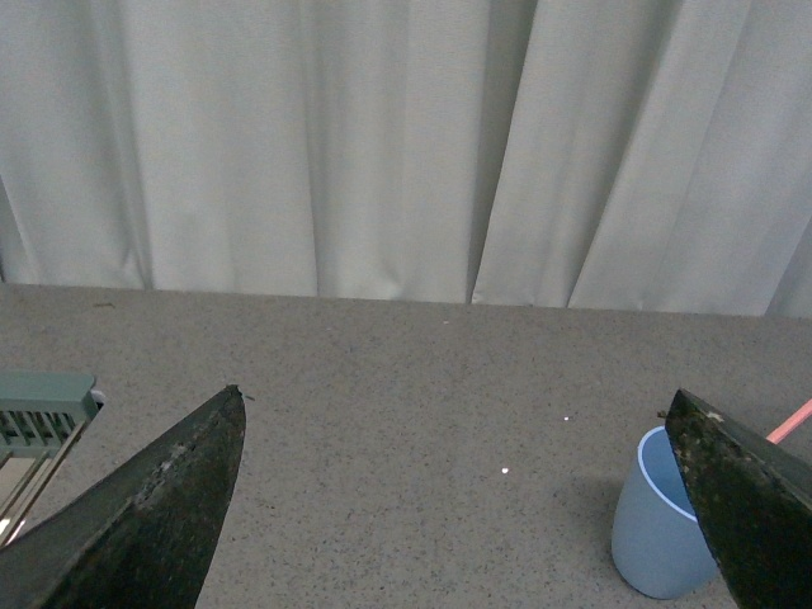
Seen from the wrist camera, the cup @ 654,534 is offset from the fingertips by 144 millimeters to the right.
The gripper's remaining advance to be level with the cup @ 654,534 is 122 millimeters.
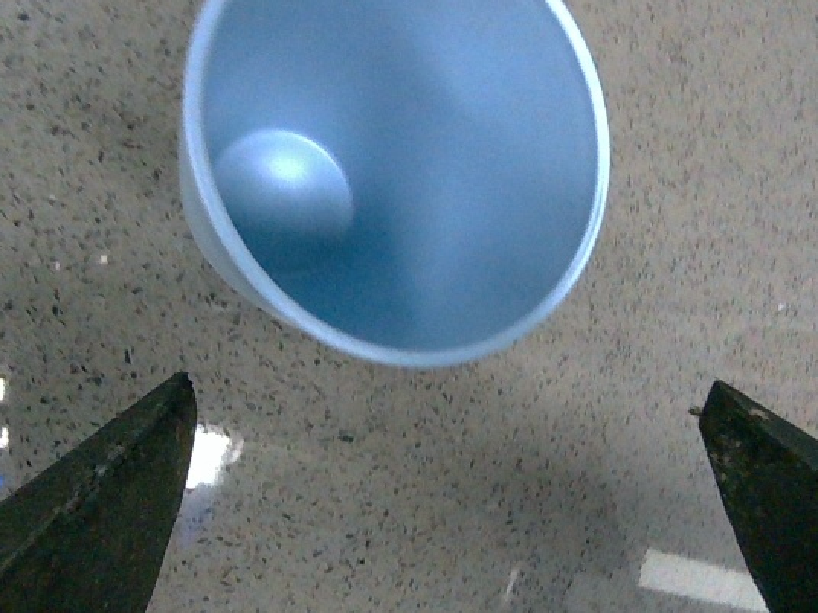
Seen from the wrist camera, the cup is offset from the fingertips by 5 millimeters to the left.
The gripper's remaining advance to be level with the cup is 84 millimeters.
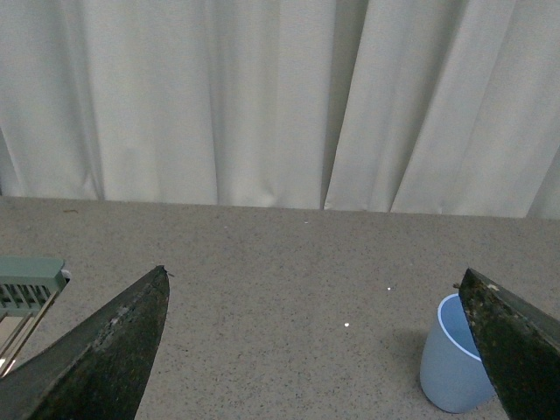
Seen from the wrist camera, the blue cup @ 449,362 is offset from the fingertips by 142 millimeters to the right.
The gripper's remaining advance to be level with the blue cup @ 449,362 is 123 millimeters.
